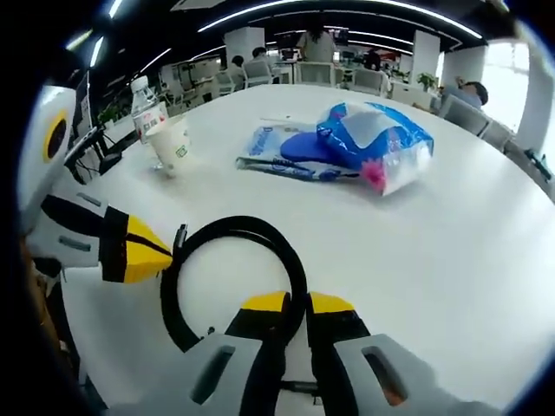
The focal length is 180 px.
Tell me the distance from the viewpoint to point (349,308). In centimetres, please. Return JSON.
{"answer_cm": 8.1}

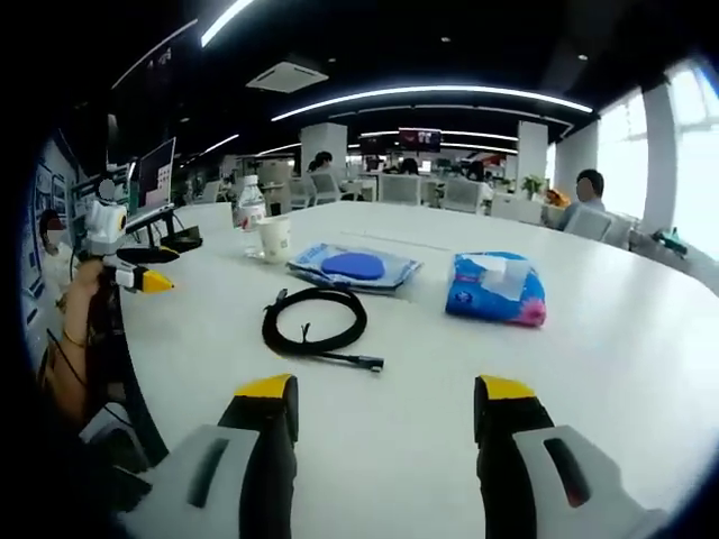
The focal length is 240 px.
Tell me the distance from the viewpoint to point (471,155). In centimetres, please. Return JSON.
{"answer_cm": 508.4}

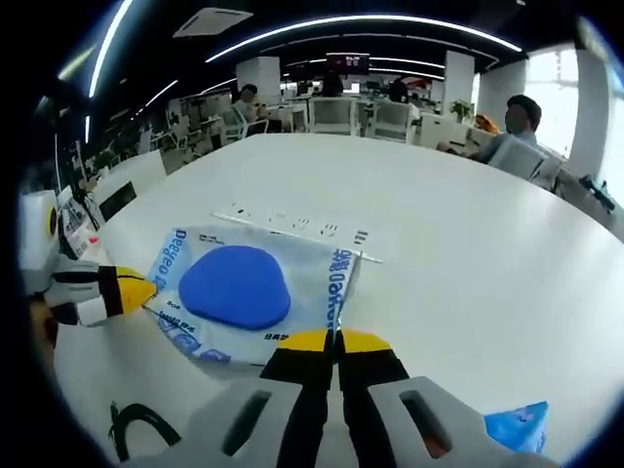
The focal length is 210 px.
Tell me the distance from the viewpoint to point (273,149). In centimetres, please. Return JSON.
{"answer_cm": 62.5}

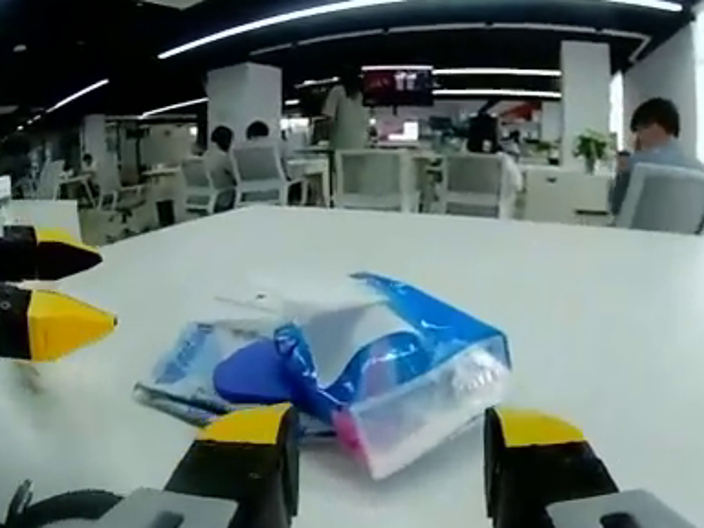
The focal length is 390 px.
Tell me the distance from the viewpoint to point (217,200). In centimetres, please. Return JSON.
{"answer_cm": 361.6}

